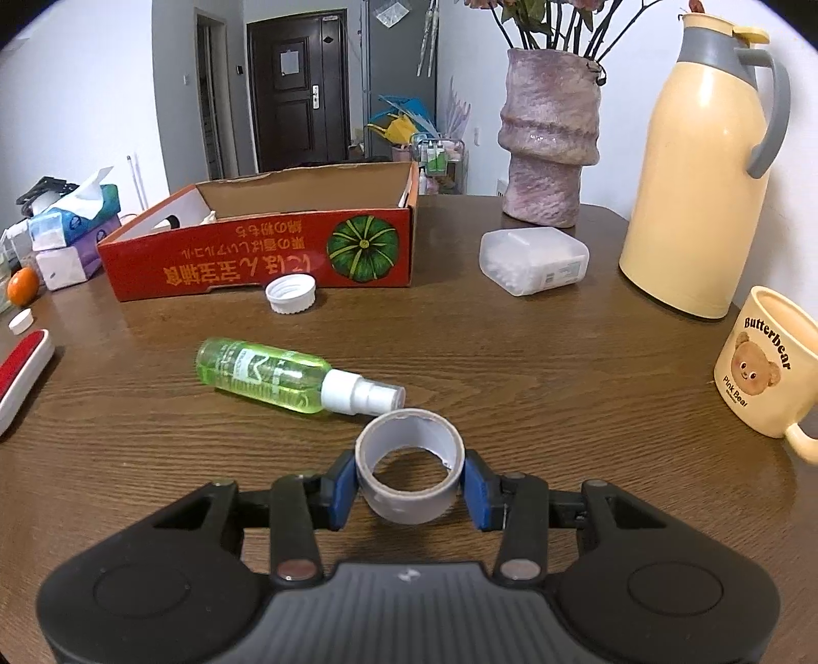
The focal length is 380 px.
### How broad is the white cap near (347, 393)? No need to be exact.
About 18mm across.

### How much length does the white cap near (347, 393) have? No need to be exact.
I'd say 44mm.

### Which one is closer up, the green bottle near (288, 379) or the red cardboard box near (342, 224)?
The green bottle, by the look of it.

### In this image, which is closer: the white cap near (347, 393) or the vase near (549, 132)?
I'd say the white cap.

